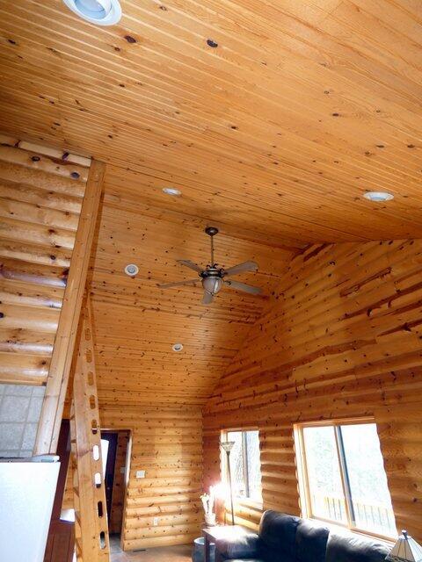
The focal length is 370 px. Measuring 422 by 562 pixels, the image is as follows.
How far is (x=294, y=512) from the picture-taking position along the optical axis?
195 inches

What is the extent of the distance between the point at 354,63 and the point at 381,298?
319 cm

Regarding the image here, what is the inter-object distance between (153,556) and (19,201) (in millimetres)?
6681

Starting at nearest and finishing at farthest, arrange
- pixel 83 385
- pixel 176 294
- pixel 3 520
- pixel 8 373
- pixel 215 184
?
1. pixel 3 520
2. pixel 8 373
3. pixel 215 184
4. pixel 83 385
5. pixel 176 294

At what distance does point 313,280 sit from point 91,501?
3.88 m

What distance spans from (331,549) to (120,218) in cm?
426

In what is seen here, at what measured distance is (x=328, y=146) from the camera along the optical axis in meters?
2.26

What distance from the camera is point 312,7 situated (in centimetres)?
137

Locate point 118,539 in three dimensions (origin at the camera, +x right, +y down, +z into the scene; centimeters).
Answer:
(-193, 539, 766)

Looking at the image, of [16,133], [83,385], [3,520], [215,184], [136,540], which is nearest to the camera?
[3,520]

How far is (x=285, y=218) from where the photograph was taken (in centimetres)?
396

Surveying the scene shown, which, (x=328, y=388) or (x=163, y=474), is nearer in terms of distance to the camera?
(x=328, y=388)

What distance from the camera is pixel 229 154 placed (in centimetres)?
259

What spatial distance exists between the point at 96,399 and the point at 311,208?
3.11 m

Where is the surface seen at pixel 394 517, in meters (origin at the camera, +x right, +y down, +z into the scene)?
(1.86, 2.41, 3.73)

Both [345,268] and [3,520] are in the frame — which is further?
[345,268]

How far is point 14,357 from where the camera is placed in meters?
2.22

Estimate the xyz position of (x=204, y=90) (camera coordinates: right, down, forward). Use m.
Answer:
(-0.03, -1.01, 1.93)

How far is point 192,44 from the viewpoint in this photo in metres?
1.64

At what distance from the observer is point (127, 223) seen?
4.68 m

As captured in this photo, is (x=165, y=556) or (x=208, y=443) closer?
(x=165, y=556)

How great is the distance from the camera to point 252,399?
21.1 ft

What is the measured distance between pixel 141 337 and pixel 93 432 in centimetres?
219
